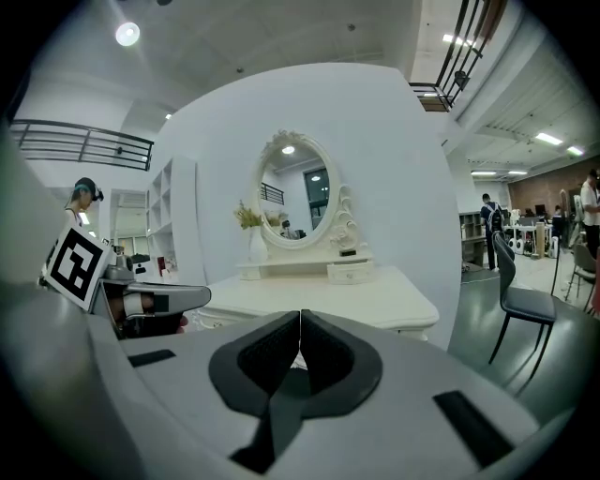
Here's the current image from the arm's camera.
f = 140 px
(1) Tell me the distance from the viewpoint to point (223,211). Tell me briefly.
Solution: Somewhere near 101.7 centimeters.
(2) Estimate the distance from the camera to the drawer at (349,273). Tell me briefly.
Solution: Its depth is about 49.3 centimeters.
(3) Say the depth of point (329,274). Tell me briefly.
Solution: Around 52.9 centimeters.
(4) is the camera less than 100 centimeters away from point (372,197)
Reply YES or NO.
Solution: YES.
